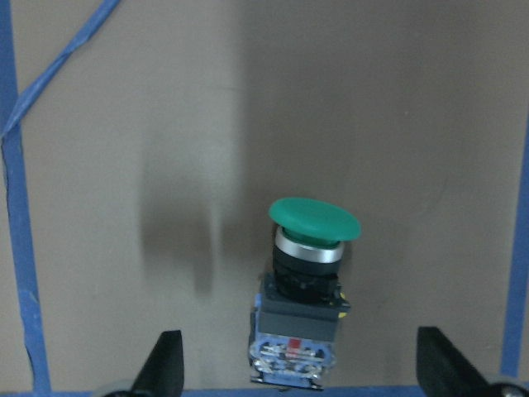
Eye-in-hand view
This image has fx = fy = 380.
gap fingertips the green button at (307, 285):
2.2 centimetres
